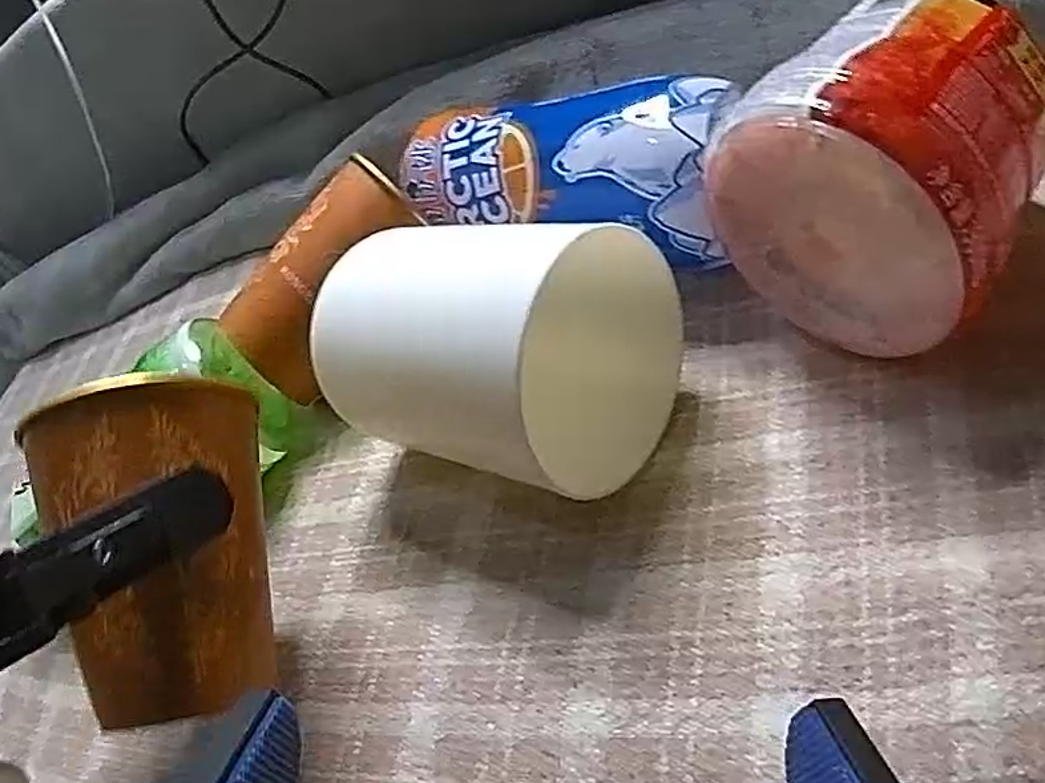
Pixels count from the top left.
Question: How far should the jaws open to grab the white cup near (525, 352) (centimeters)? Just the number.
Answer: 6.5

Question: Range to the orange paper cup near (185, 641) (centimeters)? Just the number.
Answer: 18.4

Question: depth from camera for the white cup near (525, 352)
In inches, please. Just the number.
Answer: 7.4

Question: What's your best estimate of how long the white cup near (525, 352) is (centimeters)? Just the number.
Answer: 11.0

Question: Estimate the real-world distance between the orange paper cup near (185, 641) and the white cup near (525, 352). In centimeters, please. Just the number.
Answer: 10.7

